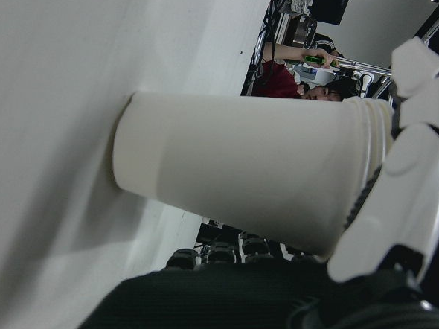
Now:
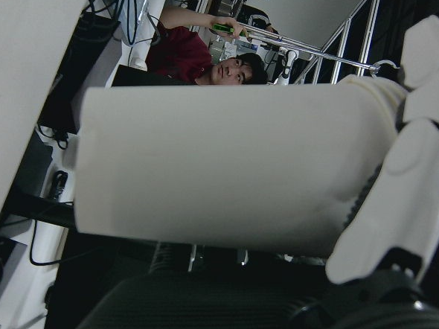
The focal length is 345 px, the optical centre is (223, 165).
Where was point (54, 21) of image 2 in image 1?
[241, 72]
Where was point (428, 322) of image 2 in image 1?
on the gripper
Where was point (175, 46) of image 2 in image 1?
[266, 78]
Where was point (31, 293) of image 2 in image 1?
hidden
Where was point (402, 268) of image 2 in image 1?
on the gripper
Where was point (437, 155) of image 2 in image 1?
moved
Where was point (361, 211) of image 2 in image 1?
on the gripper
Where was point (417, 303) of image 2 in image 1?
on the gripper
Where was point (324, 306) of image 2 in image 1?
on the gripper
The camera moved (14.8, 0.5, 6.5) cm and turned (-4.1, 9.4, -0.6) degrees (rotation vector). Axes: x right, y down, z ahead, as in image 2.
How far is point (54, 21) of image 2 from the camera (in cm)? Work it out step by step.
In image 1: (241, 72)
Lens distortion: small
Without the rotation = (241, 72) rotated by (4.1, -9.4, 0.6) degrees = (185, 44)
Parallax in x = 185 − 54 = 131 px
Pixels from centre = 185 − 223 = -38 px
Depth = (focal length × move right − pixels from centre × move ahead) ÷ parallax = (345 × 14.8 − (-38) × 6.5) ÷ 131 = (5106 − (-247)) ÷ 131 = 5353 ÷ 131 = 40.9 cm
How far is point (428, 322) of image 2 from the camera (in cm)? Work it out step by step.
In image 1: it moves with the camera, so can't triangulate
Depth by eye ≈ 6.4 cm
